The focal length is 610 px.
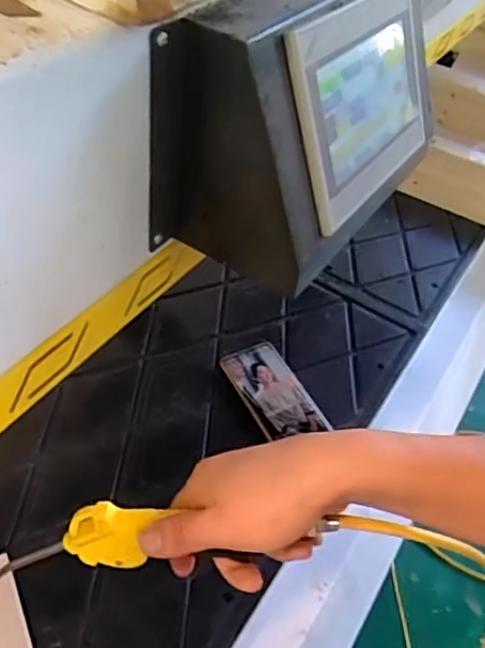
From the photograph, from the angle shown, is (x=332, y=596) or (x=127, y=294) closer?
(x=127, y=294)

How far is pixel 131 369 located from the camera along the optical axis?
76.8cm

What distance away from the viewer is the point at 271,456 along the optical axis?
38.0 centimetres

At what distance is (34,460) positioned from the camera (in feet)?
2.197

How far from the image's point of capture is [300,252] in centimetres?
45.8

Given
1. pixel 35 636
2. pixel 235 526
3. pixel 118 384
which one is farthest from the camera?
pixel 118 384

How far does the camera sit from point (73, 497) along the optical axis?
64.5 centimetres

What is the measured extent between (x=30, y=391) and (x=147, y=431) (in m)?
0.291

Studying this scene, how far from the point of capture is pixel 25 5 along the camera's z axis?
1.090 ft

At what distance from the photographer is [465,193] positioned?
3.532ft

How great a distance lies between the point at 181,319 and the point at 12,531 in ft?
1.119

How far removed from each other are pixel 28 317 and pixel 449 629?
54.89 inches

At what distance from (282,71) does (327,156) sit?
8.3cm

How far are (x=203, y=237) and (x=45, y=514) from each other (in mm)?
345

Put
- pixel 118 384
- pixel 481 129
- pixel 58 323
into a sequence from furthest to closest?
1. pixel 481 129
2. pixel 118 384
3. pixel 58 323

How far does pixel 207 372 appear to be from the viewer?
0.767 m

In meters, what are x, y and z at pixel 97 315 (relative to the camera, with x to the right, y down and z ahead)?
(-0.111, -0.006, 0.466)

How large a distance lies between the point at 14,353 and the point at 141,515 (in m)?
0.138

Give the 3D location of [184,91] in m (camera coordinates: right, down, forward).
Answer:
(-0.038, -0.152, 0.388)

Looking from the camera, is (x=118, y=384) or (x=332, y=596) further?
(x=118, y=384)

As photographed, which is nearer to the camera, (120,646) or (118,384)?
(120,646)

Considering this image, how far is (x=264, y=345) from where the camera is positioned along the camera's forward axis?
79.6 cm

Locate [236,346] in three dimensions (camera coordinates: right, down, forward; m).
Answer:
(-0.008, 0.030, 0.804)
